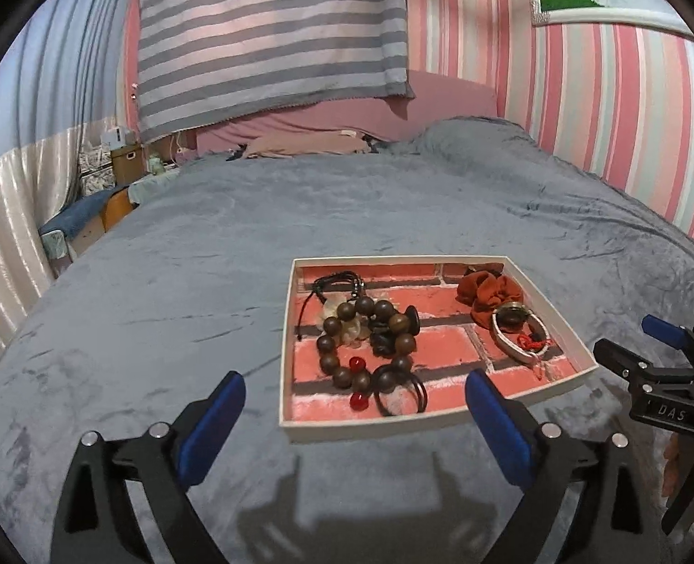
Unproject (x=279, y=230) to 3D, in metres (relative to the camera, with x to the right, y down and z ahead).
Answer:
(-0.133, -0.102, 0.544)

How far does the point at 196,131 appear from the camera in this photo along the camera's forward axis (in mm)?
1422

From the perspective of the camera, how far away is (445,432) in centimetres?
20.7

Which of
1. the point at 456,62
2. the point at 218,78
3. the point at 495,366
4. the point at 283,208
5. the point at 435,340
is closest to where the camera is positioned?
the point at 495,366

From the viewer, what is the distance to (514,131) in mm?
1266

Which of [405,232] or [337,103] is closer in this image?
[405,232]

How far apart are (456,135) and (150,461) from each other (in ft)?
5.256

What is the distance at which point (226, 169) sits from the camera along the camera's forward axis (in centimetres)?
105.7

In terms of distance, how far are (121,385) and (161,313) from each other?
0.127 meters

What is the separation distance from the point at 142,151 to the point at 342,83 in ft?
4.835

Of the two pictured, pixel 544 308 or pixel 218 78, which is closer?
pixel 544 308

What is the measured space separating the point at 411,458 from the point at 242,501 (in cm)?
13.7

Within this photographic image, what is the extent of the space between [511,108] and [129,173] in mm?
2640

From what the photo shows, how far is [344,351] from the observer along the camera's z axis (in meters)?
0.288

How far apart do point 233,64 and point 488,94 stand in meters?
1.679

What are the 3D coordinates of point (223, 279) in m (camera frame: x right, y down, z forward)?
(-0.187, -0.004, 0.401)

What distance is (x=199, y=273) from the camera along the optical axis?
41.5cm

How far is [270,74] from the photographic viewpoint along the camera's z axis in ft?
4.214

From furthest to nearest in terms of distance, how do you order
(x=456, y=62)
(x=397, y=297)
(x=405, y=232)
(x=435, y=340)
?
(x=456, y=62) → (x=405, y=232) → (x=397, y=297) → (x=435, y=340)

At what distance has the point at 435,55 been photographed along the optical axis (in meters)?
1.397

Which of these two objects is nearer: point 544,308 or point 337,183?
point 544,308

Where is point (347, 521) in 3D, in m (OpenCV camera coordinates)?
(-0.001, 0.168, 0.146)

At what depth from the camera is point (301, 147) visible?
1.357m
